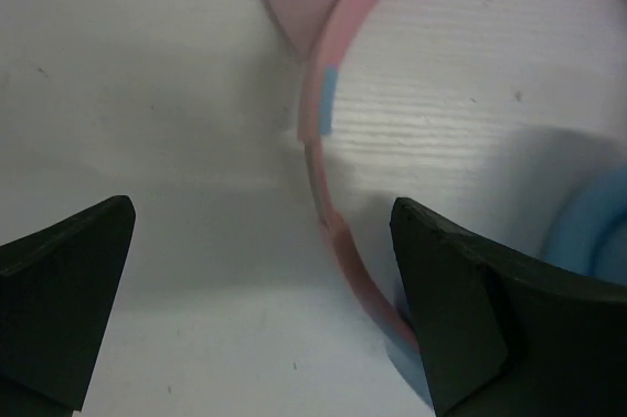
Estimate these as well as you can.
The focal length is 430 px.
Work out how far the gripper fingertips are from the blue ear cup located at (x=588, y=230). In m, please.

about 0.140 metres

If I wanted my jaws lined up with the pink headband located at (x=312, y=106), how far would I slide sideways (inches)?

0.7 inches right

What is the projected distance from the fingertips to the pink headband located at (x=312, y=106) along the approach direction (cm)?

about 2.8 centimetres

